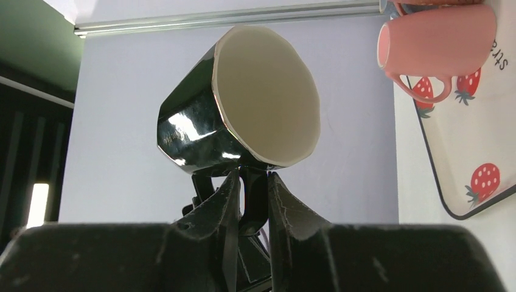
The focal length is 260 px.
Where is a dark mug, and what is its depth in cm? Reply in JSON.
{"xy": [242, 75], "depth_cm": 15.4}
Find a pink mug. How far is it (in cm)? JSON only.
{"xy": [434, 42], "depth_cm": 30.8}
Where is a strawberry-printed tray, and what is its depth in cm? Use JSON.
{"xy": [468, 124], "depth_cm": 32.6}
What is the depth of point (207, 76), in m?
0.134
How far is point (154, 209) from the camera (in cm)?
71.8
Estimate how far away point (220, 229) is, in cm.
6.9
